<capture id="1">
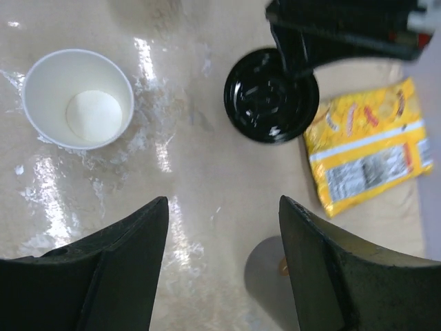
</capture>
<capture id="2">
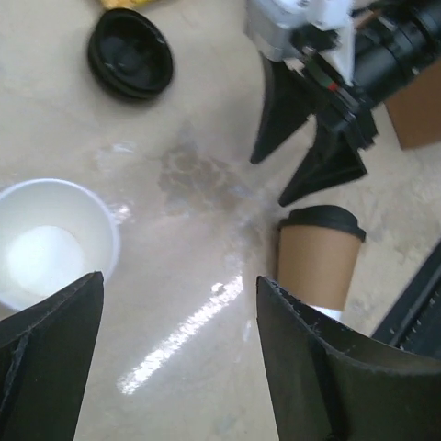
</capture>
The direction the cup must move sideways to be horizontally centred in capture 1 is right.
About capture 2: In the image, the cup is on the left.
